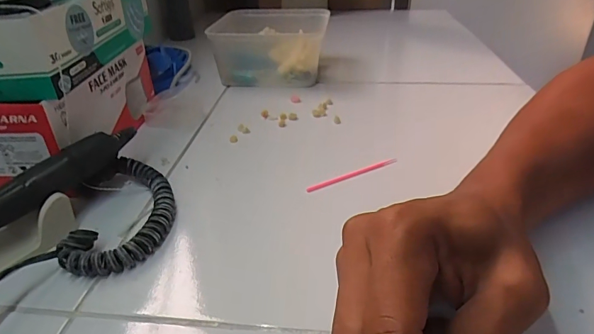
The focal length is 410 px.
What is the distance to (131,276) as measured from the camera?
0.270 meters

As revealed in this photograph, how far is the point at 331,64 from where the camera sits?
63.2cm

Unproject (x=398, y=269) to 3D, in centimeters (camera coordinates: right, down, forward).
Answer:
(4.2, 4.2, 16.8)

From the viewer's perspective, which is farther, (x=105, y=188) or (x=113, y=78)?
(x=113, y=78)

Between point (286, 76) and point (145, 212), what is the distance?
29.7 centimetres

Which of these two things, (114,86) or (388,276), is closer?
(388,276)

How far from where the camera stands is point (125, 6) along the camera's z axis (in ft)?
1.320

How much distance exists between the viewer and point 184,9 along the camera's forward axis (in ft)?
2.448

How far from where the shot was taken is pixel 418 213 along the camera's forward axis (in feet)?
0.606

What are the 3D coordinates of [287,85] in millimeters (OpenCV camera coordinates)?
(-13, -111, 557)

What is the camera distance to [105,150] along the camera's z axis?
0.333 m

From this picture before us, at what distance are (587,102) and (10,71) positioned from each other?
42.4 cm

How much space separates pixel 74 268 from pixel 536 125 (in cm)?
34.2

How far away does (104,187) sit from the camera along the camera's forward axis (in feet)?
1.129

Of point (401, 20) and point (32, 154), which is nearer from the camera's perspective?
point (32, 154)

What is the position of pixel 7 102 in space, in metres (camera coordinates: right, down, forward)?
(-0.218, -0.049, 0.300)

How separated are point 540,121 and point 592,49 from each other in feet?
4.564

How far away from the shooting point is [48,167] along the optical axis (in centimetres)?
29.1

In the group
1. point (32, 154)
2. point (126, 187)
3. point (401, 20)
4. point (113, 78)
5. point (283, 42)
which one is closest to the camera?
point (32, 154)

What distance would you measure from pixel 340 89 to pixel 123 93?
275 millimetres

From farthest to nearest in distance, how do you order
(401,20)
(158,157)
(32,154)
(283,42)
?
(401,20)
(283,42)
(158,157)
(32,154)

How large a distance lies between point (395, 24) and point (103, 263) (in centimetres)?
86.6

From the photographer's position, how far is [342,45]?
3.082 feet
